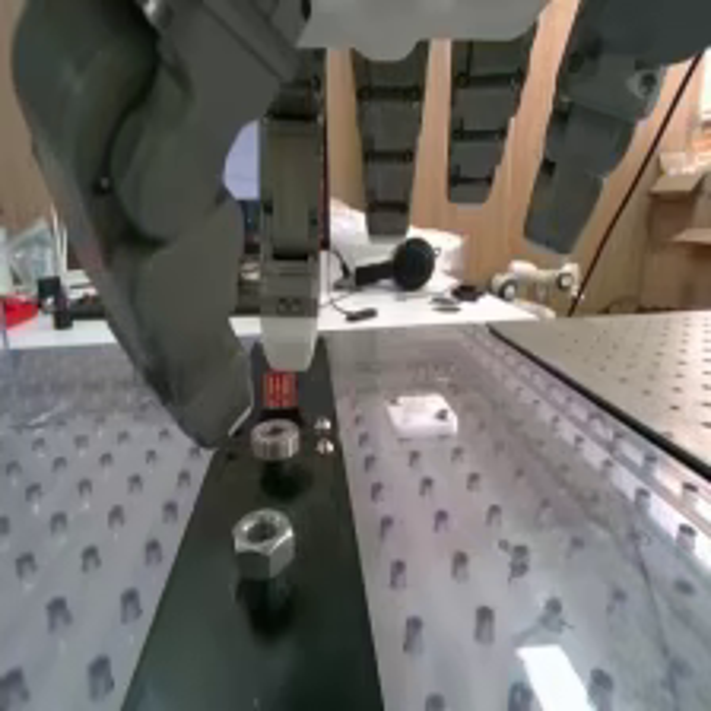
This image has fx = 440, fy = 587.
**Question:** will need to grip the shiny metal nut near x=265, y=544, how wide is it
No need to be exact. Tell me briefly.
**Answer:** Maybe 18 millimeters.

